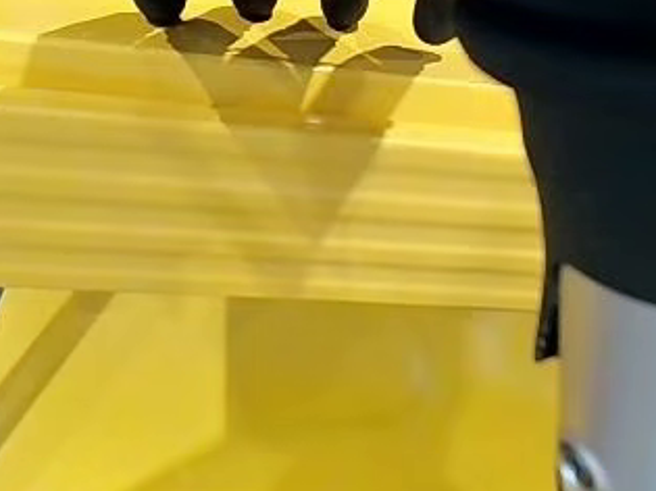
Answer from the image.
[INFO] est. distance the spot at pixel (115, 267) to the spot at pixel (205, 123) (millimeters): 40
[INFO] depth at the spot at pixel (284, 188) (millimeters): 138
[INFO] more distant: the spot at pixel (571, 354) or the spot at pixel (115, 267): spot at pixel (115, 267)
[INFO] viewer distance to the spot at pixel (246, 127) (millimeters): 130
